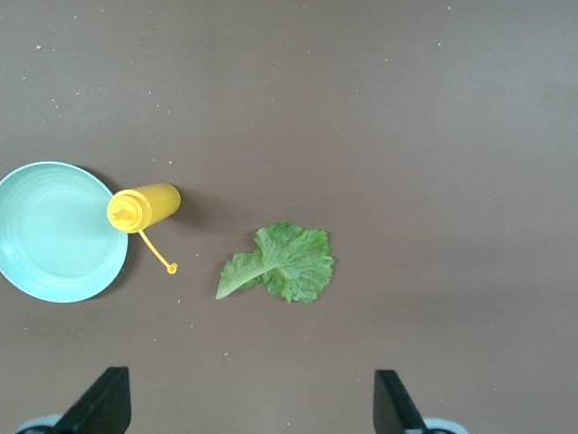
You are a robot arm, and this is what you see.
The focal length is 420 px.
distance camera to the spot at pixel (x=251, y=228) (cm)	59
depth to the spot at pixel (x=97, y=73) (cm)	56
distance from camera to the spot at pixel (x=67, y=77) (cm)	56
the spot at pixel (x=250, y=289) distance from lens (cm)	61
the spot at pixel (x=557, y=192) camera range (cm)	59
